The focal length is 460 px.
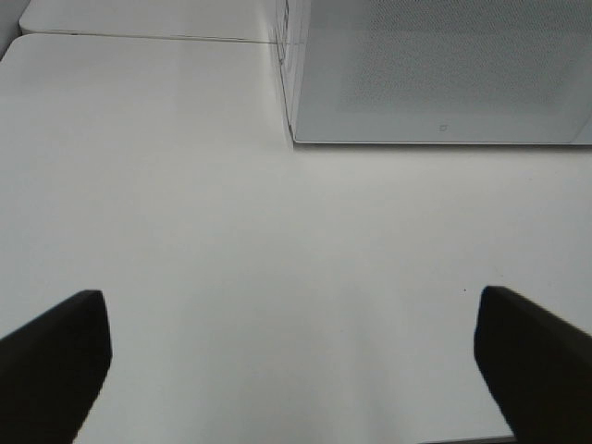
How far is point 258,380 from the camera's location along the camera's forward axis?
1.144 feet

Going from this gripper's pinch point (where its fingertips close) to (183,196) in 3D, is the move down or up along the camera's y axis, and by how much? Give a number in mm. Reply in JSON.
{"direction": "up", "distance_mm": 37}

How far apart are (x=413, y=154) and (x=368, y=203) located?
105 mm

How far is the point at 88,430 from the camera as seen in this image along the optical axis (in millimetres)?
314

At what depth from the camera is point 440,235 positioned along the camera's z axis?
465mm

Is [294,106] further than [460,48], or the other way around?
[294,106]

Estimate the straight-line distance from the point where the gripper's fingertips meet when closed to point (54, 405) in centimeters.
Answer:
5.7

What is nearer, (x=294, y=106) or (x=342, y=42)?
(x=342, y=42)

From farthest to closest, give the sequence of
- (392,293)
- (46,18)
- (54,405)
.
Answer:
(46,18) > (392,293) > (54,405)

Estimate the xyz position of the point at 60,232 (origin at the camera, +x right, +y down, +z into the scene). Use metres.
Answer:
(-0.215, 0.028, 0.424)

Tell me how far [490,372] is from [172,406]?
10.82 inches

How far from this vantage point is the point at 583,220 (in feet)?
1.635

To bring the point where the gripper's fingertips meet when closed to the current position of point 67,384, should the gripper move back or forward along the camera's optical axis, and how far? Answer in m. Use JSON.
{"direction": "back", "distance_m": 0.021}

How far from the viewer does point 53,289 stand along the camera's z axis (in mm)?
384

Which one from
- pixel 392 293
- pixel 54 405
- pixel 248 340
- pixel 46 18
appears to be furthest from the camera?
pixel 46 18

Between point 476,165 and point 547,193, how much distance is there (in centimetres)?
8.1

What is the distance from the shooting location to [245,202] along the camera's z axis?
1.549ft

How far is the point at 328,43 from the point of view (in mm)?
421

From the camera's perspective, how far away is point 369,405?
0.344 metres

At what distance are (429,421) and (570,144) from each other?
42.1 cm

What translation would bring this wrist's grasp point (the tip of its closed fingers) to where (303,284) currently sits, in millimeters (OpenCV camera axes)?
(9, 43, 291)

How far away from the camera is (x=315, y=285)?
412mm

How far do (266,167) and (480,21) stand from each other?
0.254 meters

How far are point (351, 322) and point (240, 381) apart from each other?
10.5 cm

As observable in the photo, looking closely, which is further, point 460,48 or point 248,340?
point 460,48

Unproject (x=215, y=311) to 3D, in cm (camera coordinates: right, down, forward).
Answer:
(-6.7, 9.2, 38.5)

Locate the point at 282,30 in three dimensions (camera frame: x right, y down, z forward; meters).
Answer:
(-0.015, -0.225, 0.601)
